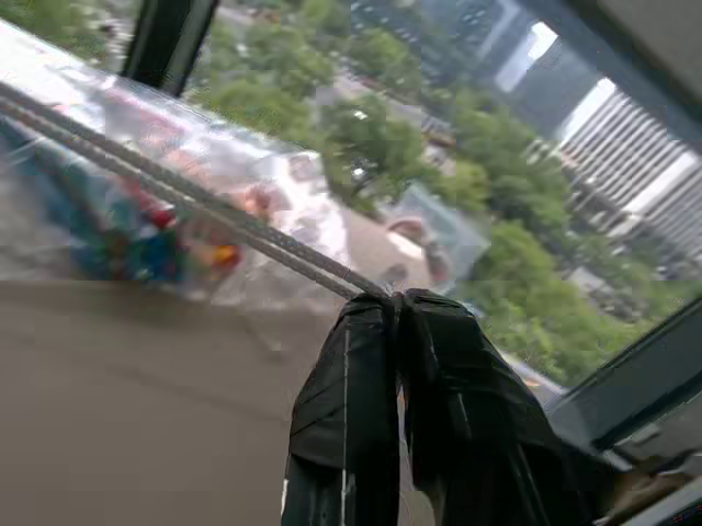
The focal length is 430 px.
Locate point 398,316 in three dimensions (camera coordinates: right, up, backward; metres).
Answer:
(0.011, -0.011, -0.092)

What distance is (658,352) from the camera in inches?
35.58

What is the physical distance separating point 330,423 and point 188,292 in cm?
31.7

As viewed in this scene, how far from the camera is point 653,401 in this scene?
886mm

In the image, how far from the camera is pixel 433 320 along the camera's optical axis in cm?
7.5

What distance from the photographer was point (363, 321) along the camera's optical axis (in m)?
0.08

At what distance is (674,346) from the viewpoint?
89.3cm

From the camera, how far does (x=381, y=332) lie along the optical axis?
0.07 metres

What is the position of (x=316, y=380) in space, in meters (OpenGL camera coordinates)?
(-0.005, -0.019, -0.068)

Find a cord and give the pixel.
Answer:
[187,191]

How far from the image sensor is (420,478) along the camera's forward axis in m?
0.07

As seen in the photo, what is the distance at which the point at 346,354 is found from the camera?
69mm
